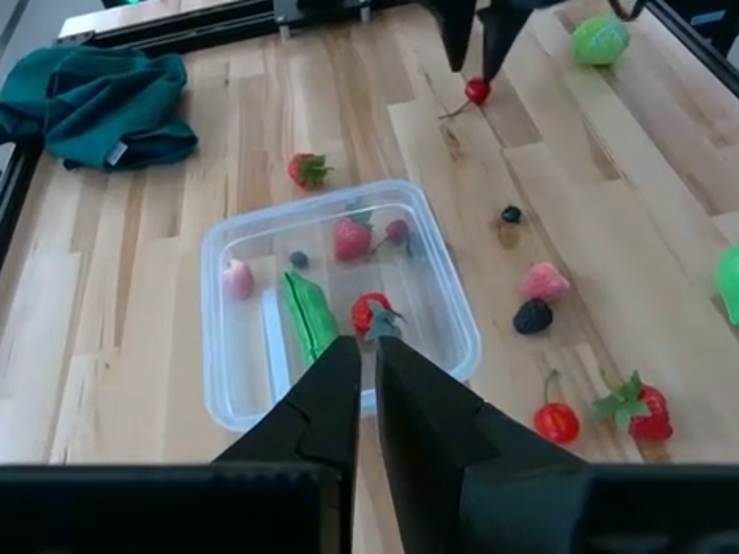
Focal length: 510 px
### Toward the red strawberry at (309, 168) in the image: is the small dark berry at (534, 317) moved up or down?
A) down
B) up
B

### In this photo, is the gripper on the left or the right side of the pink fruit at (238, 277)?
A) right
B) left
A

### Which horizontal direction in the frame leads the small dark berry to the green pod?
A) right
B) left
B

